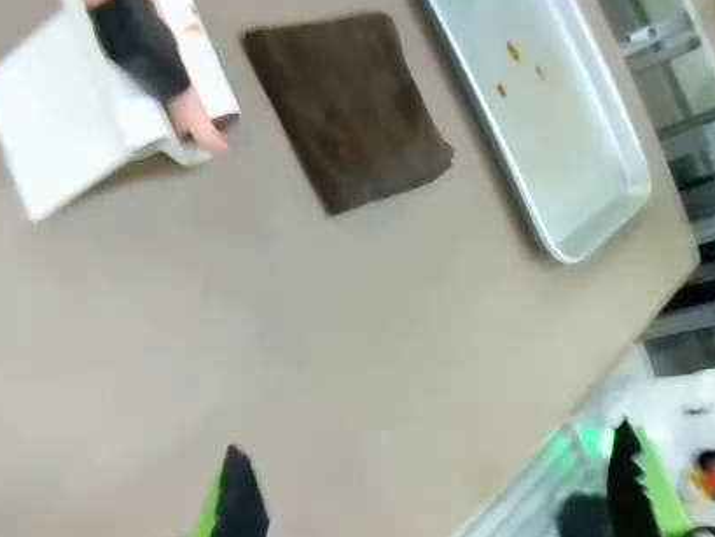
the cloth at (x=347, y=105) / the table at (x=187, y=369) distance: 25.3 cm
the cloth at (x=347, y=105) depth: 51.4 cm
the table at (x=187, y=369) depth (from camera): 39.6 cm
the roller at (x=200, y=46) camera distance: 38.4 cm
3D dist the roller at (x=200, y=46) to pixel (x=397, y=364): 28.4 cm
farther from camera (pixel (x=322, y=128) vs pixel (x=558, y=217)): pixel (x=558, y=217)
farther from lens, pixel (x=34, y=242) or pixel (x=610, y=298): pixel (x=610, y=298)
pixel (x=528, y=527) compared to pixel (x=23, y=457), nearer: pixel (x=23, y=457)
